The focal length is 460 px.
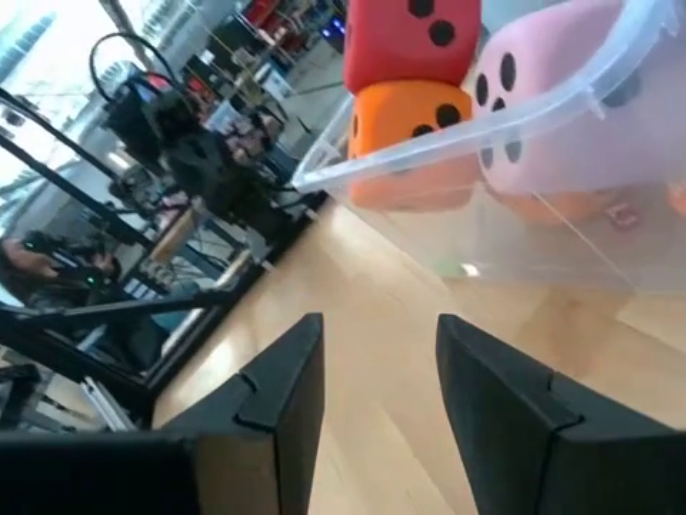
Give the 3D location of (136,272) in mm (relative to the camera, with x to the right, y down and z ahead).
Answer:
(-913, 66, 2047)

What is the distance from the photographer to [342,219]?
645 millimetres

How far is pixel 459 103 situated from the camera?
11.69 inches

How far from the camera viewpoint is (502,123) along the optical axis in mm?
173

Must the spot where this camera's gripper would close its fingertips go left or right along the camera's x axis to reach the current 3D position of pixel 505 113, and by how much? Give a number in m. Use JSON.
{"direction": "right", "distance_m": 0.051}

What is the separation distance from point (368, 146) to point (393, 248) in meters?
0.198

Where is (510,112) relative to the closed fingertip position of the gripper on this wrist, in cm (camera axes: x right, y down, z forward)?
(5.3, -7.2, 6.4)

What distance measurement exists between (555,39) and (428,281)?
24.4cm

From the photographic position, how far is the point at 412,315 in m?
0.395

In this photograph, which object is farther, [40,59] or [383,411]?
[40,59]

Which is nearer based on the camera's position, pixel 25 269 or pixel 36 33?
pixel 25 269

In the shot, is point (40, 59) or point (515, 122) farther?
point (40, 59)

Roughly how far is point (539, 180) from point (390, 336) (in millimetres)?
219

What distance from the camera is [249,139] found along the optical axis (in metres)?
0.568

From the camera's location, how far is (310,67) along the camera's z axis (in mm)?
5407

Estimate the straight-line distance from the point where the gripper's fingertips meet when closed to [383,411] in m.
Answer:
0.258

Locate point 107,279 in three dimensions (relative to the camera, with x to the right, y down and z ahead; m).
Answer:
(-1.038, 0.098, 2.041)

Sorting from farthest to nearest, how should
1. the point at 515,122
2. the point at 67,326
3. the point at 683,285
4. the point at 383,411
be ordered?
the point at 67,326, the point at 383,411, the point at 683,285, the point at 515,122

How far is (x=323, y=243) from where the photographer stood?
637mm

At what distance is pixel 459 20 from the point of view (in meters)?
0.285

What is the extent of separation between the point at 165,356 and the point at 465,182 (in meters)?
0.692

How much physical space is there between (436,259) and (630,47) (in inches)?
9.56

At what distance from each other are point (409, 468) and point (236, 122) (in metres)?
0.437

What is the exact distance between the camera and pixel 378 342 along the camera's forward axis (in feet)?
1.339

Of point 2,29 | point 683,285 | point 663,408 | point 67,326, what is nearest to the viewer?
point 663,408

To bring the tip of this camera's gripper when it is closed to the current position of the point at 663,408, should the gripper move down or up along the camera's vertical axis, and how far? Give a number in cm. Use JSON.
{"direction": "down", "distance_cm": 5.1}

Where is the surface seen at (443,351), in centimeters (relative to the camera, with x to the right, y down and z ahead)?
(2.2, 2.0, 10.0)
